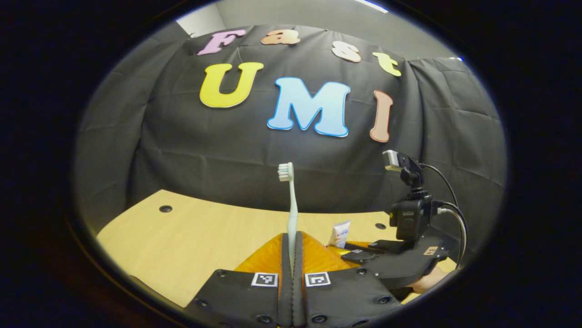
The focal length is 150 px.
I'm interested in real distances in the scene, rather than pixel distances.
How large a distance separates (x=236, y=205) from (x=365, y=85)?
1133mm

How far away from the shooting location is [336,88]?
67.9 centimetres

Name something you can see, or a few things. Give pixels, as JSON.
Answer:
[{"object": "toothpaste tube", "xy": [340, 234]}]

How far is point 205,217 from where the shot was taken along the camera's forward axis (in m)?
0.46

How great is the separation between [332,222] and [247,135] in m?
0.62

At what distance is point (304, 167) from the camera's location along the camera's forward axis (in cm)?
74.3

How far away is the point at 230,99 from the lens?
0.64 metres

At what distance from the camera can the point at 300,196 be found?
769 mm

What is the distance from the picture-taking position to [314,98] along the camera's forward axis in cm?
68.2

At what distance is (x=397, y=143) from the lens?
0.78m

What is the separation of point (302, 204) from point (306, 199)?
3.9 cm

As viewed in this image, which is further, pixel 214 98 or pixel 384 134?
pixel 384 134

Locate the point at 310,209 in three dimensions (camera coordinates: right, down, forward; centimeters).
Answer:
(11.5, 27.3, 79.4)

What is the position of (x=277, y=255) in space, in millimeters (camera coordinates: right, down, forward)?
(-10, 77, 93)

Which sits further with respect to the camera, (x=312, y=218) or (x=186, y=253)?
(x=312, y=218)

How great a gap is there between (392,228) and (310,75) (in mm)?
1017

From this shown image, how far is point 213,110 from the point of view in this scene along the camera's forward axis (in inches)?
24.83
